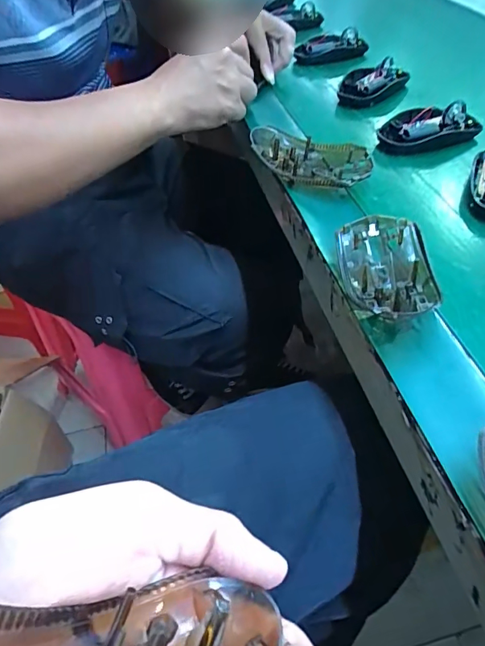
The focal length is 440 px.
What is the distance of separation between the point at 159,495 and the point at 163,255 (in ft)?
1.368

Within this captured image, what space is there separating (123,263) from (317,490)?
35.2 centimetres

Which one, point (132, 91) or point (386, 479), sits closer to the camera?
point (386, 479)

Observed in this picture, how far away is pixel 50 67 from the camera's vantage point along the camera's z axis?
51.1cm

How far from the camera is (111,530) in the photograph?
0.148 m

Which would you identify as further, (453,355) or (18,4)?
(18,4)

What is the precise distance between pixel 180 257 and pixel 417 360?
358 millimetres

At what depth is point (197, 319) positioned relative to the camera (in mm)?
551

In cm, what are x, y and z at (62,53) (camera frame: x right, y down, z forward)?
(-21.2, -31.8, 51.9)

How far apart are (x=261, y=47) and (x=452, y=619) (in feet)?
3.081

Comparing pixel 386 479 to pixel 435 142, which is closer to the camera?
pixel 386 479

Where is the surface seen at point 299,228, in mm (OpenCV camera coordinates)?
(49, -81, 378)

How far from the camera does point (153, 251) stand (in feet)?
1.797

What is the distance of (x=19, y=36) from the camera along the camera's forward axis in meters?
0.443

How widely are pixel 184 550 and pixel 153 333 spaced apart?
41.3 centimetres

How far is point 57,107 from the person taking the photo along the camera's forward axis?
38.3 cm

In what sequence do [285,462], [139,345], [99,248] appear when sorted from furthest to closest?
[139,345] → [99,248] → [285,462]

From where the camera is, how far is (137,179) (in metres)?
0.701

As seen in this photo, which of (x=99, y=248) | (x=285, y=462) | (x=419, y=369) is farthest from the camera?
(x=99, y=248)

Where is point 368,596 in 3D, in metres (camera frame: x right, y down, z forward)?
(0.100, 0.219, 0.352)

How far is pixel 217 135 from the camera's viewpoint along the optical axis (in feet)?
2.782

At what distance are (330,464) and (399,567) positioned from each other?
0.376 feet

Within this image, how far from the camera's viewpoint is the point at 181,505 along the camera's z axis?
6.58 inches
